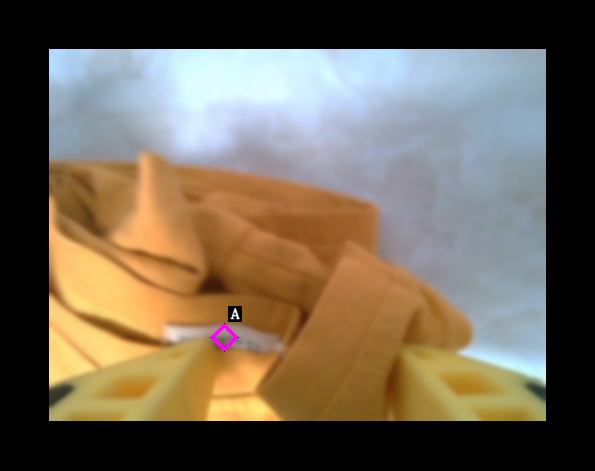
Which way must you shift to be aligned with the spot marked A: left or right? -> Aligning the TCP with the spot marked A requires a shift to the left.
